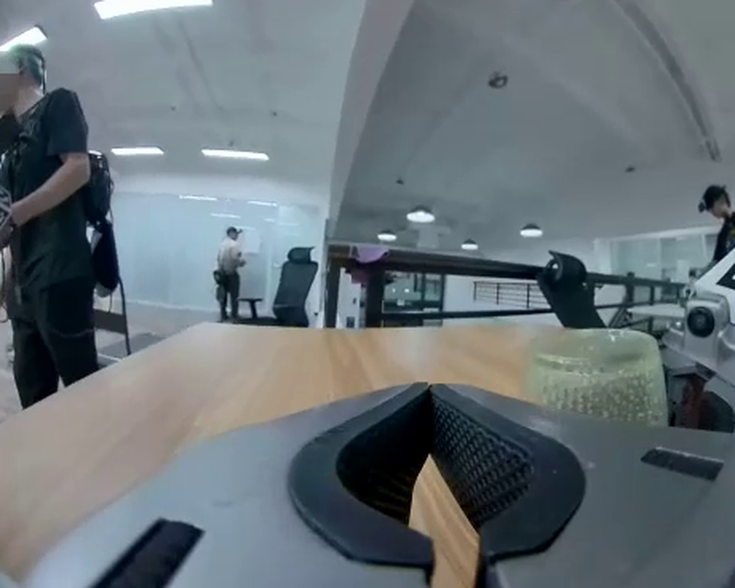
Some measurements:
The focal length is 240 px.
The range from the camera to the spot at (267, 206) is 4.98m.
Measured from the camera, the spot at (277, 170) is 5.03m away.
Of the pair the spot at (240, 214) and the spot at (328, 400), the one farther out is the spot at (240, 214).
